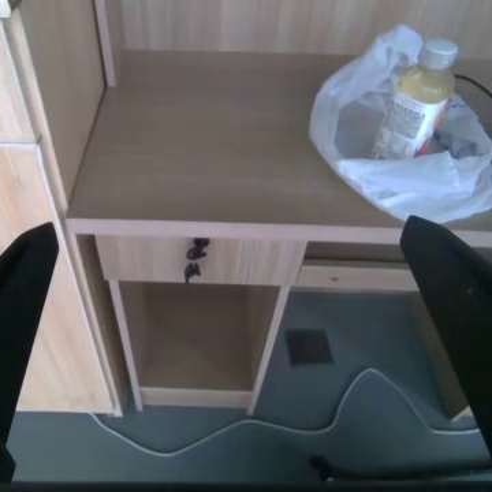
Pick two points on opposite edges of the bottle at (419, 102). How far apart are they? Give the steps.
Actual size ~ 6.1 cm
Edge pixels: (395, 92), (441, 112)
Apparent size = sqrt((441 - 395)**2 + (112 - 92)**2) = 50 px
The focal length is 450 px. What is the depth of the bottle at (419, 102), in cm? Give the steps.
Distance = focal length * actual size / apparent size = 450 * 6.1 / 50 = 54.9 cm
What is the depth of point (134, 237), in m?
0.602
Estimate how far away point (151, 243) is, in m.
0.609
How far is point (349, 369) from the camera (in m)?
1.157
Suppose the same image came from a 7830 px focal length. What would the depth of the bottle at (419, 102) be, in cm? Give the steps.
Distance = focal length * actual size / apparent size = 7830 * 6.1 / 50 = 955.3 cm
